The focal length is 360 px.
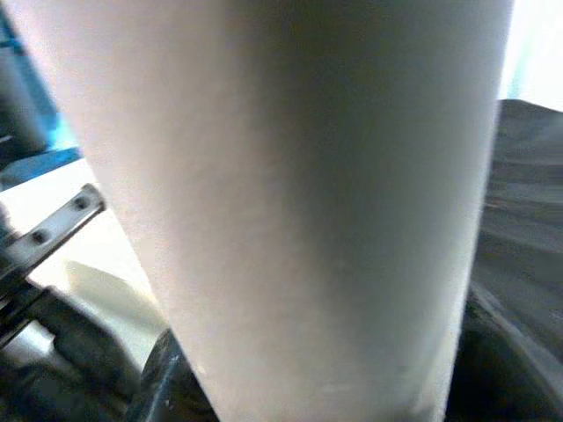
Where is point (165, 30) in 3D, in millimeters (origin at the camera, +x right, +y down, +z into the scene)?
(-12, -19, 37)

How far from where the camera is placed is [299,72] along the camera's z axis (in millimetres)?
39

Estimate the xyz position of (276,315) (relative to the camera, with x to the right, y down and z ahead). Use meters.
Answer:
(-0.001, 0.016, 0.051)

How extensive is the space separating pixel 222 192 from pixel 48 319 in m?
0.147

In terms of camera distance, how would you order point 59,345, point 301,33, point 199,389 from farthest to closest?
point 59,345 > point 199,389 > point 301,33

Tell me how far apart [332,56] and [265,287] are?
31 mm

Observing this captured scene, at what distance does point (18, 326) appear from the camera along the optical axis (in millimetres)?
144

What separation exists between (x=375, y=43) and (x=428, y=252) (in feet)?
0.098

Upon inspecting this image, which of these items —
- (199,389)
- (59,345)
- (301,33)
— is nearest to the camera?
(301,33)

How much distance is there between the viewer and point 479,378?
61mm

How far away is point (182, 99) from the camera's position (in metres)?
0.041

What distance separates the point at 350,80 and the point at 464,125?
1.8cm

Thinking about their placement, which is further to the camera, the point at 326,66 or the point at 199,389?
the point at 199,389

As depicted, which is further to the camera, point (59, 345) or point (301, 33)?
point (59, 345)

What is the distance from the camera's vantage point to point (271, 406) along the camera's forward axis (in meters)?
0.057

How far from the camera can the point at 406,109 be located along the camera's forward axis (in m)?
0.042

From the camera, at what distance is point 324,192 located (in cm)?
4.4

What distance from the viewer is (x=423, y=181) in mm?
47

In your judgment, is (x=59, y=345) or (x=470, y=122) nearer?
(x=470, y=122)

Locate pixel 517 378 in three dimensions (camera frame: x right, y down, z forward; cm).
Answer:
(3.8, 2.8, 5.7)

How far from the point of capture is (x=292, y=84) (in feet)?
0.128

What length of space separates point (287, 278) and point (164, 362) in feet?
0.101
